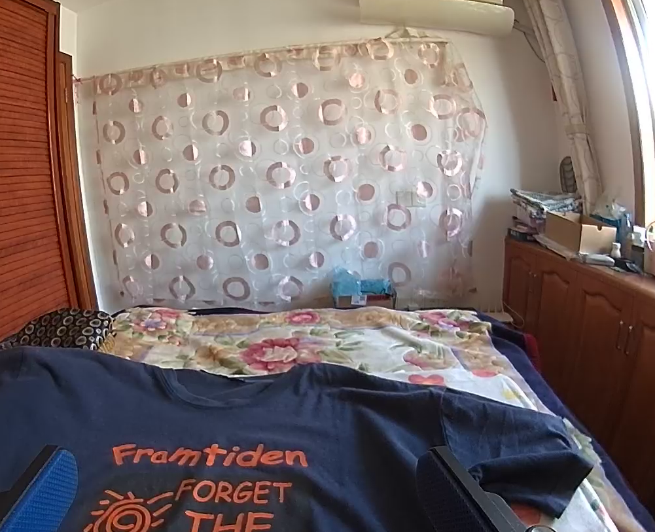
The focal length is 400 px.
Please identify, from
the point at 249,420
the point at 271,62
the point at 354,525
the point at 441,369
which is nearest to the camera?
the point at 354,525

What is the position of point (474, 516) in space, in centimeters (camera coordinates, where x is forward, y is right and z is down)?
(8.1, 3.8, 5.6)

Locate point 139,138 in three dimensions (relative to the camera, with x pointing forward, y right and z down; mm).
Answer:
(2177, -1051, -789)

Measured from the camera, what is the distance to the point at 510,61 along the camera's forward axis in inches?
83.67

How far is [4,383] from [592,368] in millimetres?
1861

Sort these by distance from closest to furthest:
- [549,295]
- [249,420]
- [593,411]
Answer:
[249,420] → [593,411] → [549,295]

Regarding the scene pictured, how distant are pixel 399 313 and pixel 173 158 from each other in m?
1.508

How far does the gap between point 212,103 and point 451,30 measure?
1.472 meters

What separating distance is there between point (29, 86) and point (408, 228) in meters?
1.934

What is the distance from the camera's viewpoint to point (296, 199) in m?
2.282

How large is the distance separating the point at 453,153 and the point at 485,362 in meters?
1.368

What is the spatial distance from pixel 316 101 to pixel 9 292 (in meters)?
1.792

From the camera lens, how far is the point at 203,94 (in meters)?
2.158

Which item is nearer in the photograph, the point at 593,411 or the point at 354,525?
the point at 354,525

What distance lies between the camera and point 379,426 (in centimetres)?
38.2

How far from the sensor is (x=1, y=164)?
950 millimetres

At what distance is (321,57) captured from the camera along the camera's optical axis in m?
2.143

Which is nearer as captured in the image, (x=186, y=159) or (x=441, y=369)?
(x=441, y=369)

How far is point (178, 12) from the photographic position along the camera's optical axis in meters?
2.100

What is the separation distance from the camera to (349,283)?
225.5 cm

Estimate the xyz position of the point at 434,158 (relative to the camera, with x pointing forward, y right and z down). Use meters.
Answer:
(2.223, 0.610, -0.611)

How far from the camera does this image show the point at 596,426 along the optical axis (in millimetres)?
1365

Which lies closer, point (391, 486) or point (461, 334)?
point (391, 486)
